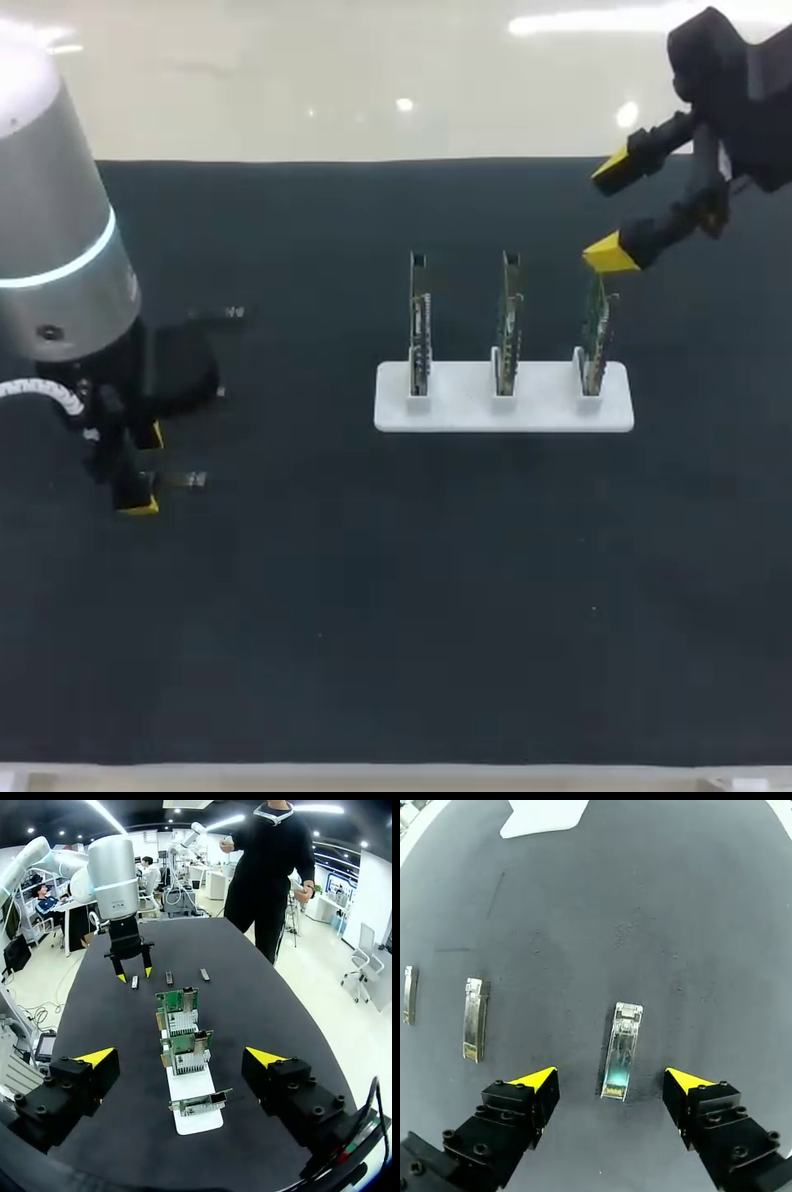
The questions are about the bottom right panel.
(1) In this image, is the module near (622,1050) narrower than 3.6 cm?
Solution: Yes
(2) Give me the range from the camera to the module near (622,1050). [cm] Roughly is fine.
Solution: Approx. 11 cm
